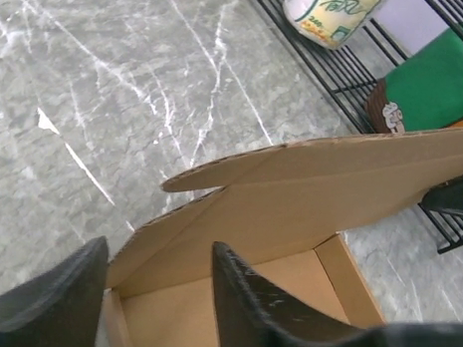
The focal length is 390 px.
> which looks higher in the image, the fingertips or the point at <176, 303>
The fingertips are higher in the image.
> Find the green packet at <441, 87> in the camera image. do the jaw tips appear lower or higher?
The jaw tips are lower in the camera image.
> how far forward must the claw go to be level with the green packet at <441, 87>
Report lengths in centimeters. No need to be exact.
The forward distance from the fingertips along the tool axis to the green packet at <441, 87> is 25 centimeters.
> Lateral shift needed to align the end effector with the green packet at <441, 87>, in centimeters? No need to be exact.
The TCP must translate sideways to align with the green packet at <441, 87>, by 26 centimeters to the right.
